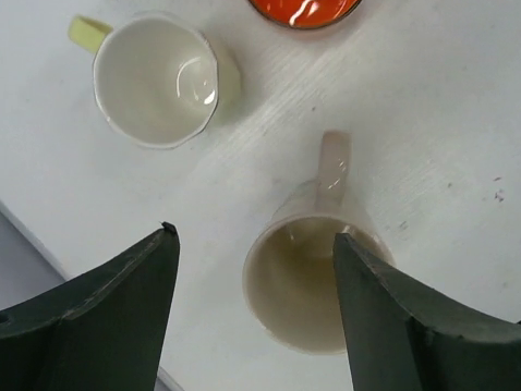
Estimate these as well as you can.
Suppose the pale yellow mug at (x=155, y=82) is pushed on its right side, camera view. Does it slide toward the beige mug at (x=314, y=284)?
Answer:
no
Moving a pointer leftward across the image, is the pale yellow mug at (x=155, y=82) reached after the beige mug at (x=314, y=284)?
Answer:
yes
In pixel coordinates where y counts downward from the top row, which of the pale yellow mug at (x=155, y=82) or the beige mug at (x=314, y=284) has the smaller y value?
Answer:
the pale yellow mug
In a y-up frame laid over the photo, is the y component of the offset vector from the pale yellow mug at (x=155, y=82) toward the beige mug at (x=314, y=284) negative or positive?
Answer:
negative
